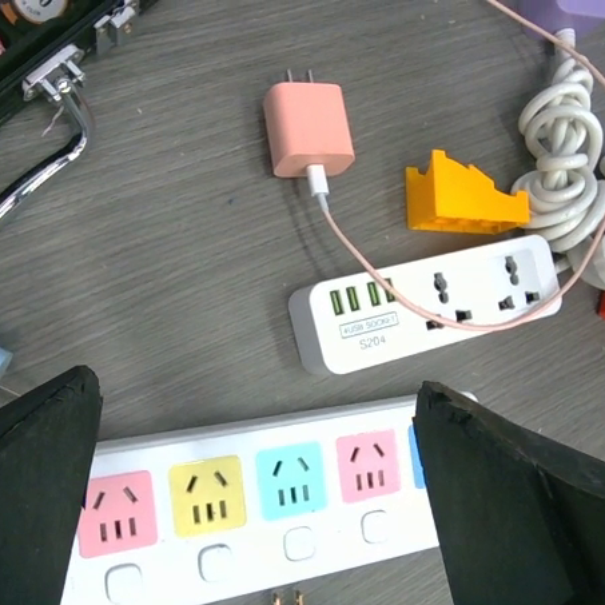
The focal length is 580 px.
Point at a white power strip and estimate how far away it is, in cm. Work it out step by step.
Pixel: (239, 508)
Endpoints: (212, 428), (252, 592)
Size in the image = √((252 − 212)² + (592 − 428)²) = 169 px
True size ≈ 7.9 cm
Distance from the camera = focal length × true size / size in the image = 580 × 7.9 / 169 = 27.1 cm
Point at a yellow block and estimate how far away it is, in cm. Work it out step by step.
Pixel: (456, 203)
Endpoints: (407, 189), (527, 195)
Size in the image = √((527 − 407)² + (195 − 189)²) = 120 px
True size ≈ 7.0 cm
Distance from the camera = focal length × true size / size in the image = 580 × 7.0 / 120 = 33.8 cm
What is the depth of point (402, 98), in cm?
35.5
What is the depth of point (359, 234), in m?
0.34
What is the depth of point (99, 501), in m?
0.25
